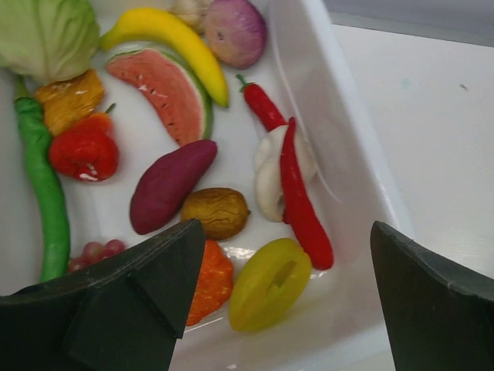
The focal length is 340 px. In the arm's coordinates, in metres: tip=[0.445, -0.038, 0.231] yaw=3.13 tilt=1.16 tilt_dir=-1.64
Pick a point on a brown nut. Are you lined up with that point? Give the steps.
Brown nut: at (215, 212)
Where the gripper would land if lowered straight down: (267, 254)
Offset right in the image ≈ -0.050 m
Offset up in the image ≈ 0.038 m
Image right, in the arm's axes = (cos(yaw), sin(yaw)) = (cos(3.13), sin(3.13)) = (-1.000, 0.012)
Image up, in the arm's axes = (-sin(yaw), cos(yaw)) = (-0.012, -1.000)
Move = offset right · image right + offset up · image up = -0.050 · (-1.000, 0.012) + 0.038 · (-0.012, -1.000) = (0.050, -0.039) m
New position = tip + move = (0.445, -0.038) + (0.050, -0.039) = (0.495, -0.077) m
Distance to move = √(0.050² + (-0.039)²) = 0.063 m
Lined up (within 0.02 m)? 0.063 ≥ 0.02, so no
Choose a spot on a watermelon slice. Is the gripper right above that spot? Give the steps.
Watermelon slice: at (166, 89)
Where the gripper would land if lowered straight down: (267, 254)
Offset right in the image ≈ -0.114 m
Offset up in the image ≈ 0.174 m
Image right, in the arm's axes = (cos(yaw), sin(yaw)) = (cos(3.13), sin(3.13)) = (-1.000, 0.012)
Image up, in the arm's axes = (-sin(yaw), cos(yaw)) = (-0.012, -1.000)
Move = offset right · image right + offset up · image up = -0.114 · (-1.000, 0.012) + 0.174 · (-0.012, -1.000) = (0.112, -0.175) m
New position = tip + move = (0.445, -0.038) + (0.112, -0.175) = (0.557, -0.213) m
Distance to move = √(0.112² + (-0.175)²) = 0.208 m
Lined up (within 0.02 m)? 0.208 ≥ 0.02, so no
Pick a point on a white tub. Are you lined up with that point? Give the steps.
White tub: at (343, 155)
Where the gripper would land if lowered straight down: (267, 254)
Offset right in the image ≈ 0.058 m
Offset up in the image ≈ 0.079 m
Image right, in the arm's axes = (cos(yaw), sin(yaw)) = (cos(3.13), sin(3.13)) = (-1.000, 0.012)
Image up, in the arm's axes = (-sin(yaw), cos(yaw)) = (-0.012, -1.000)
Move = offset right · image right + offset up · image up = 0.058 · (-1.000, 0.012) + 0.079 · (-0.012, -1.000) = (-0.059, -0.078) m
New position = tip + move = (0.445, -0.038) + (-0.059, -0.078) = (0.386, -0.116) m
Distance to move = √((-0.059)² + (-0.078)²) = 0.098 m
Lined up (within 0.02 m)? 0.098 ≥ 0.02, so no
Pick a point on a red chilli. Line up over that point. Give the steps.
Red chilli: at (301, 197)
Where the gripper would land if lowered straight down: (267, 254)
Offset right in the image ≈ 0.030 m
Offset up in the image ≈ 0.053 m
Image right, in the arm's axes = (cos(yaw), sin(yaw)) = (cos(3.13), sin(3.13)) = (-1.000, 0.012)
Image up, in the arm's axes = (-sin(yaw), cos(yaw)) = (-0.012, -1.000)
Move = offset right · image right + offset up · image up = 0.030 · (-1.000, 0.012) + 0.053 · (-0.012, -1.000) = (-0.031, -0.053) m
New position = tip + move = (0.445, -0.038) + (-0.031, -0.053) = (0.414, -0.091) m
Distance to move = √((-0.031)² + (-0.053)²) = 0.061 m
Lined up to begin with (within 0.02 m)? 0.061 ≥ 0.02, so no
